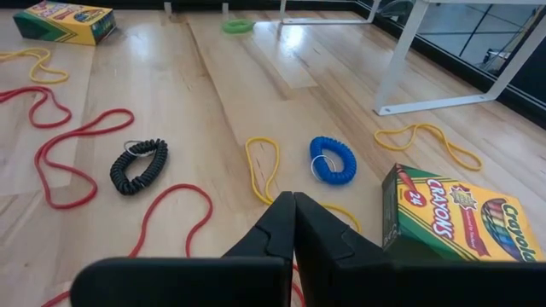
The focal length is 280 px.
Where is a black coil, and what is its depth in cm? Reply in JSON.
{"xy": [130, 188], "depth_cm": 20.6}
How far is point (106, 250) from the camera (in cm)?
17.8
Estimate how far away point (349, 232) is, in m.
0.070
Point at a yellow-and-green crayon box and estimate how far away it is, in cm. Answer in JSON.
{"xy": [63, 22], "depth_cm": 36.1}
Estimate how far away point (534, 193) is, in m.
0.262
